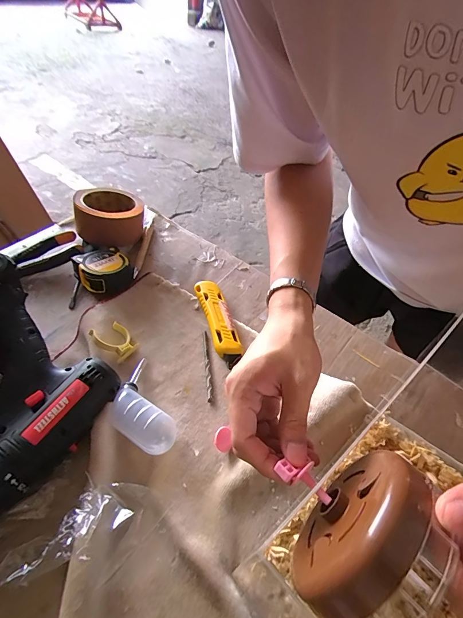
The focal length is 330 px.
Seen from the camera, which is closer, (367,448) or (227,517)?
(227,517)

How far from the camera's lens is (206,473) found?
0.313m

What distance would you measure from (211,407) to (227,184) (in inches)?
80.16

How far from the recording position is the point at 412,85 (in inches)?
7.81

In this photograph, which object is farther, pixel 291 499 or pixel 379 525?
pixel 291 499

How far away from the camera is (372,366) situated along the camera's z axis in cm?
40.3

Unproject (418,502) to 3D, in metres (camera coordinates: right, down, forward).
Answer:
(0.106, 0.109, 0.187)

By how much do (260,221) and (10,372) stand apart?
172.3 cm

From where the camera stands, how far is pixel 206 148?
2483 millimetres

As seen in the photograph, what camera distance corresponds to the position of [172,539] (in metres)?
0.276

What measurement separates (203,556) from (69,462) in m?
0.144

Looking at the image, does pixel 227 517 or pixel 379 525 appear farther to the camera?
pixel 227 517

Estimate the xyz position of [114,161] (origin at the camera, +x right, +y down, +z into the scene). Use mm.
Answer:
(-817, -1028, 2311)

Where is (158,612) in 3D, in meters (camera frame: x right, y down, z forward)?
(-0.055, 0.227, 0.248)

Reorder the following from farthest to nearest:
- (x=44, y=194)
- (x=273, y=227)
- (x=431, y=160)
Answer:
(x=44, y=194)
(x=273, y=227)
(x=431, y=160)

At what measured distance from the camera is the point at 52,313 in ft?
1.415

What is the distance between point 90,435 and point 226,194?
1.987 m

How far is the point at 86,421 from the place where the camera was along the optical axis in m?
0.314

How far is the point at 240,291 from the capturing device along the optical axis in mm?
477

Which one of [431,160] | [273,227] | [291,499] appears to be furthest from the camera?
[273,227]

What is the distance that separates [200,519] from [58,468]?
0.136m

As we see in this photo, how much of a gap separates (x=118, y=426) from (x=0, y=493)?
99mm

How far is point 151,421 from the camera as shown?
0.306m
